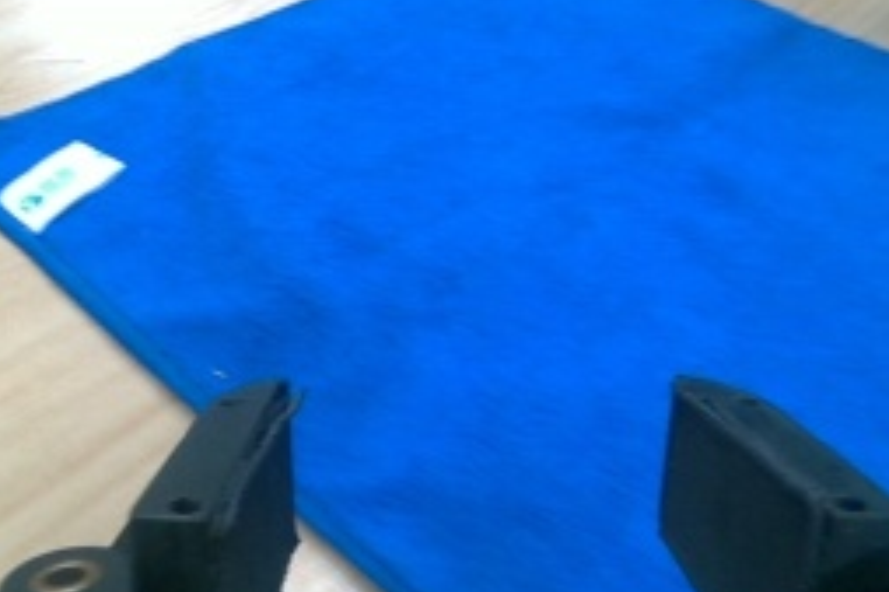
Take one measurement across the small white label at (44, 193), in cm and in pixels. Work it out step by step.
True span ≈ 3.4 cm
Opposite edges: (13, 216), (101, 152)
Span in the image = √((101 − 13)² + (216 − 152)²) = 109 px
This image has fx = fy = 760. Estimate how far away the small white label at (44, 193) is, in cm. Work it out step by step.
Depth = focal length × true span ÷ span in the image = 760 × 3.4 ÷ 109 = 23.7 cm
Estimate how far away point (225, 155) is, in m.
0.241
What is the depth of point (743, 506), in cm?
8.4
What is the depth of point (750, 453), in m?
0.083
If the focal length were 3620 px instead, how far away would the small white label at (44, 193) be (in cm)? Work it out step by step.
Depth = focal length × true span ÷ span in the image = 3620 × 3.4 ÷ 109 = 112.9 cm
